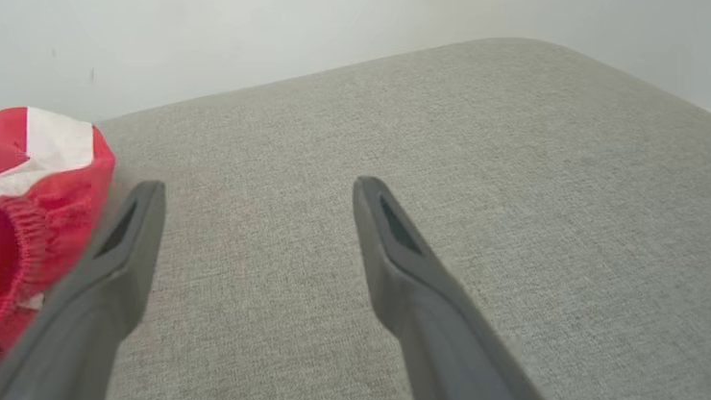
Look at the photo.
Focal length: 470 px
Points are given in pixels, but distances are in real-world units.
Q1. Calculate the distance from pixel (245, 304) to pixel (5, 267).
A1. roughly 99mm

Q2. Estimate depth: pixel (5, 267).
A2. I'd say 158mm.

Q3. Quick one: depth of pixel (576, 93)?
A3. About 372mm from the camera.

